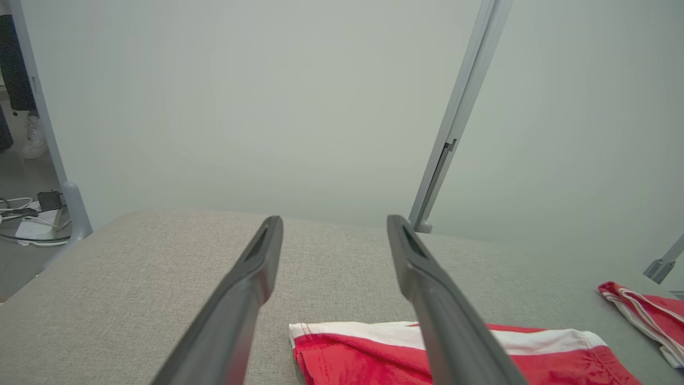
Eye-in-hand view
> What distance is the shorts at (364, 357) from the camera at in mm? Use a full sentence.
From the viewpoint of this photo, the shorts at (364, 357) is 234 millimetres away.
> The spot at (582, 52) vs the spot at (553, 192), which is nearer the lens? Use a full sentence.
Of the spot at (582, 52) and the spot at (553, 192), the one in front from the camera's view is the spot at (582, 52).
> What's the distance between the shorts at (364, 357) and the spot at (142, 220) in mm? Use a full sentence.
Going straight from the shorts at (364, 357) to the spot at (142, 220) covers 410 millimetres.
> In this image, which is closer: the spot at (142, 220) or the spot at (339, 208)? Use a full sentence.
Of the spot at (142, 220) and the spot at (339, 208), the shallower in depth is the spot at (142, 220).
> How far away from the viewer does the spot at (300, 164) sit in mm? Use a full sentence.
In this image, the depth of the spot at (300, 164) is roughly 700 millimetres.
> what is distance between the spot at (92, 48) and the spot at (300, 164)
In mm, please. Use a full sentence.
Measured point to point, the spot at (92, 48) and the spot at (300, 164) are 513 millimetres apart.
